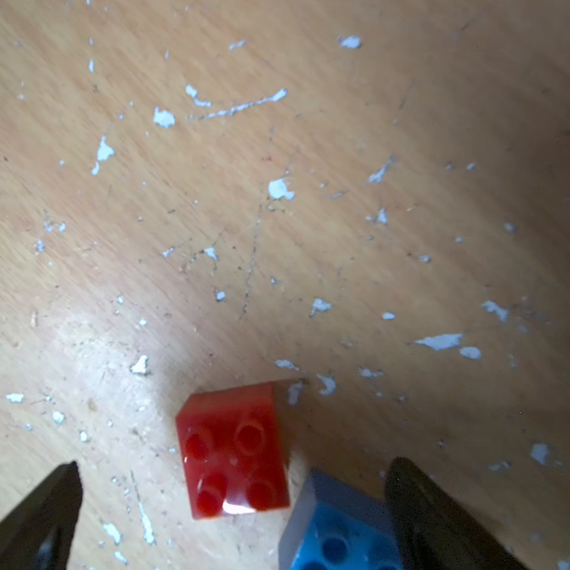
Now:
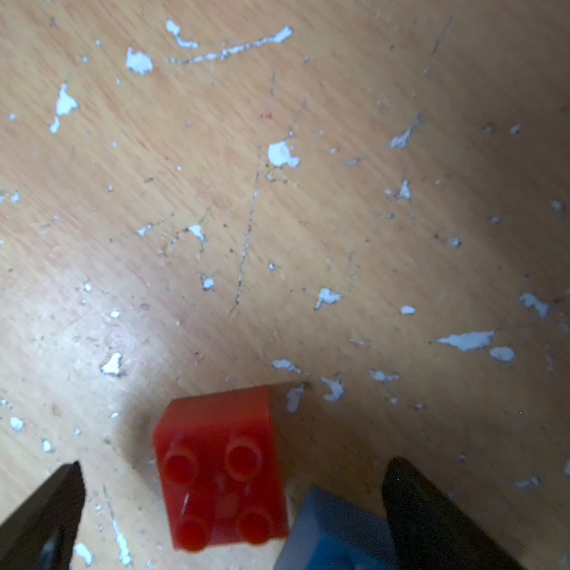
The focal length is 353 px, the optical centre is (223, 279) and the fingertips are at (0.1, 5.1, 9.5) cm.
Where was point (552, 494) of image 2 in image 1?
[521, 476]
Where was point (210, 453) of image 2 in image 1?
[223, 434]
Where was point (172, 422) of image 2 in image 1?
[190, 412]
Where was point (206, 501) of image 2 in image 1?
[219, 475]
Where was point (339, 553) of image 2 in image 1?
[334, 518]
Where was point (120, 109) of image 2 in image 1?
[149, 155]
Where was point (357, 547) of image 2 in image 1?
[349, 514]
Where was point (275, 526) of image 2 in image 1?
[277, 495]
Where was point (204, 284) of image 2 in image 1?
[217, 296]
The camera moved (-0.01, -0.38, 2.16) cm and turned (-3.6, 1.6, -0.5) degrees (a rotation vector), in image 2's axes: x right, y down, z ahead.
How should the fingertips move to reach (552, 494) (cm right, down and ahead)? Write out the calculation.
In image 1: (521, 476)
Lens distortion: small
Without the rotation = (521, 476) rotated by (3.6, -1.6, 0.5) degrees = (494, 446)
Shift in x = 494 - 552 = -58 px
Pixels from centre = 494 - 223 = 271 px
Depth = (focal length * move right - pixels from centre * move ahead) / shift = (353 * (-0.01) - 271 * 2.16) / (-58) = (-3.53 - 585.36) / (-58) = -588.89 / (-58) = 10.2 cm
Right of the camera: about 9.5 cm
Down from the camera: about 5.8 cm
From the fingertips = (right, down, depth) - fingertips = (9.5, 5.8, 10.2) - (0.1, 5.1, 9.5) = (9.4, 0.7, 0.7) cm
Between the fingers? no
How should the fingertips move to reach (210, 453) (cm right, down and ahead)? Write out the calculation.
In image 1: (223, 434)
Lens distortion: small
Without the rotation = (223, 434) rotated by (3.6, -1.6, 0.5) degrees = (212, 408)
Shift in y = 408 - 453 = -45 px
Pixels from centre = 408 - 279 = 129 px
Depth = (focal length * move down - pixels from centre * move ahead) / shift = (353 * (-0.38) - 129 * 2.16) / (-45) = (-134.14 - 278.64) / (-45) = -412.78 / (-45) = 9.2 cm
Right of the camera: about -0.4 cm
Down from the camera: about 4.2 cm
From the fingertips = (right, down, depth) - fingertips = (-0.4, 4.2, 9.2) - (0.1, 5.1, 9.5) = (-0.5, -0.9, -0.3) cm
Between the fingers? yes
